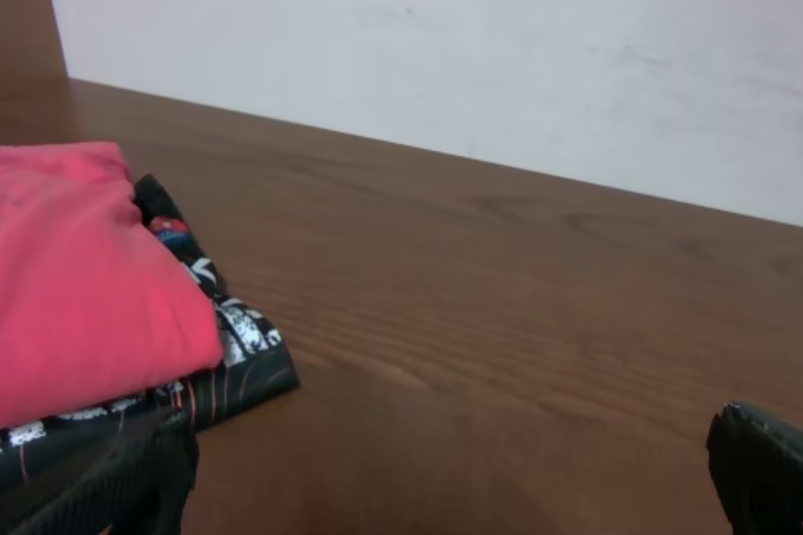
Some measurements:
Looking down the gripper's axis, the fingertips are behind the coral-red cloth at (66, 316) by 12.5 cm.
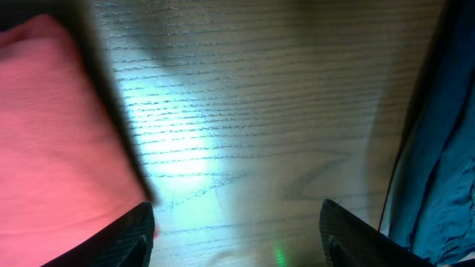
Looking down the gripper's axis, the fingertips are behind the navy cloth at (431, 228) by 10.6 cm.
